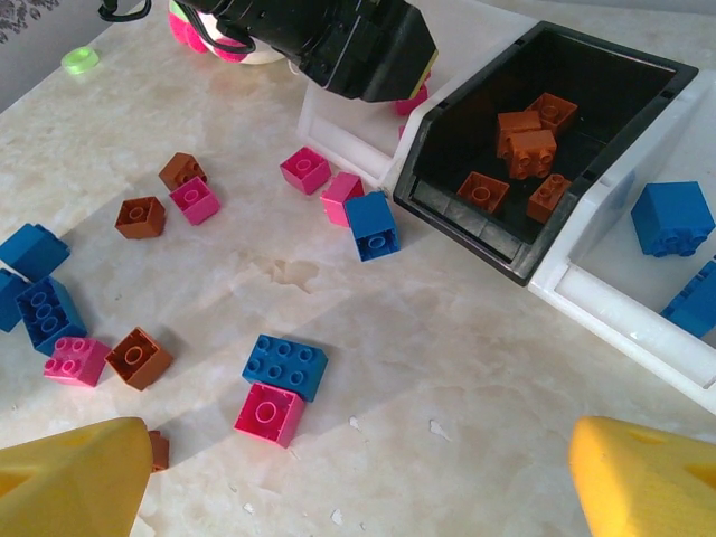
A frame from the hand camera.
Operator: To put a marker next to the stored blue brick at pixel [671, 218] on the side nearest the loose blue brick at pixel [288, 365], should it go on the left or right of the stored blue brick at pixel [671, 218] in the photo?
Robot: left
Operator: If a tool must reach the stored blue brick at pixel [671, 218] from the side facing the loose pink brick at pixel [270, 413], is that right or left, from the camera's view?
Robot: left
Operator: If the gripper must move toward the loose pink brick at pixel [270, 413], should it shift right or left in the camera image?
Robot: left
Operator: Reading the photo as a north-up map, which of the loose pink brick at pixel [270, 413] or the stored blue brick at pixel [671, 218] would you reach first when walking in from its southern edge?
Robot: the loose pink brick
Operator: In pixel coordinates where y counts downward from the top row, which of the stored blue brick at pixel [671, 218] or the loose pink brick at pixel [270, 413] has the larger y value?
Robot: the loose pink brick
